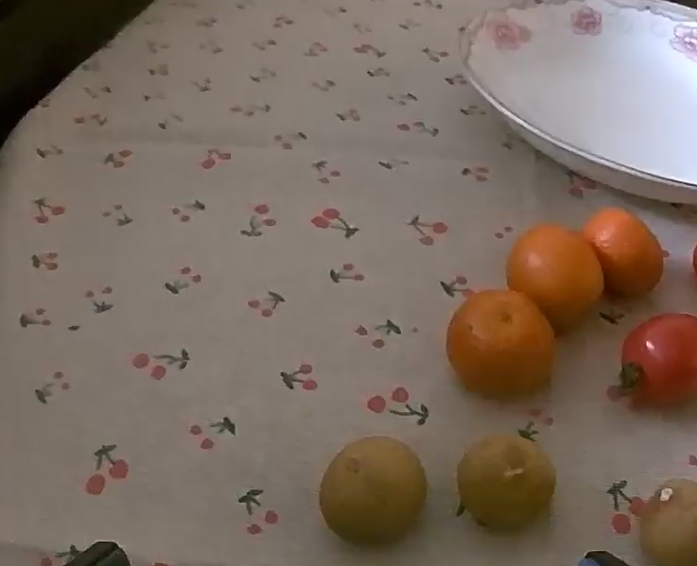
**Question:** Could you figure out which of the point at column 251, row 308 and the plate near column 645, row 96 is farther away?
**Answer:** The plate near column 645, row 96.

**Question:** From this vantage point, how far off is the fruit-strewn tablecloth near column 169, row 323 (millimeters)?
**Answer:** 243 mm.

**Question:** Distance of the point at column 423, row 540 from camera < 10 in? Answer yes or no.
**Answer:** Yes.

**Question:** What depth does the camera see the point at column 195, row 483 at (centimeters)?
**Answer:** 20.0 cm.

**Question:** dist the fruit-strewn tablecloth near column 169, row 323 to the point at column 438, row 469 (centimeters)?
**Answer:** 10.6 cm.

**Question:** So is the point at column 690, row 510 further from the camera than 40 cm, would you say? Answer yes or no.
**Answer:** No.

